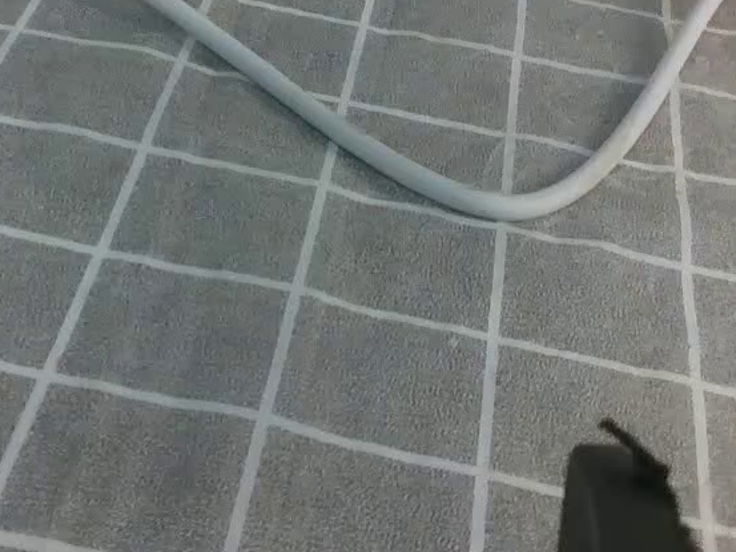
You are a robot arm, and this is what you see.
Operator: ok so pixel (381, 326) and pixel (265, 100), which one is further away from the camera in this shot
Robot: Pixel (265, 100), it's more distant.
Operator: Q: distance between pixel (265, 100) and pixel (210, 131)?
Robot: Looks like 0.021 meters.
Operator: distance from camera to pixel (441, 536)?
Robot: Around 0.239 meters.
